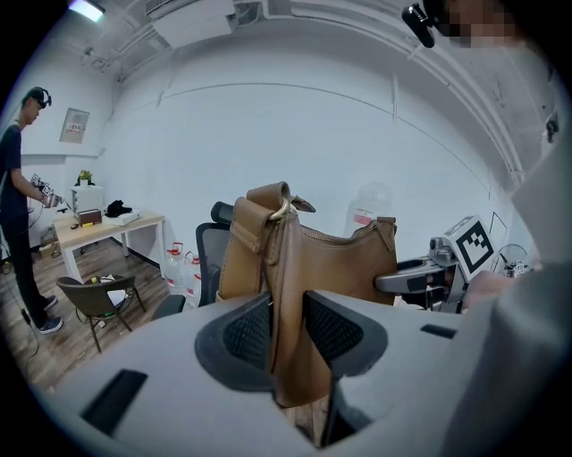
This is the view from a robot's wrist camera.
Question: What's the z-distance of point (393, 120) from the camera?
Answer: About 0.847 m

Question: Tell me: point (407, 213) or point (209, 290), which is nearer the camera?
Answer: Point (209, 290)

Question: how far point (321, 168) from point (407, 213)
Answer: About 0.908 m

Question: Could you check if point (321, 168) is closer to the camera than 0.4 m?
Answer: No

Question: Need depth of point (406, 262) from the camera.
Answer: About 0.204 m

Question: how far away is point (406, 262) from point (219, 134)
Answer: About 1.406 m

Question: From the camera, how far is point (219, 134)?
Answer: About 0.955 m

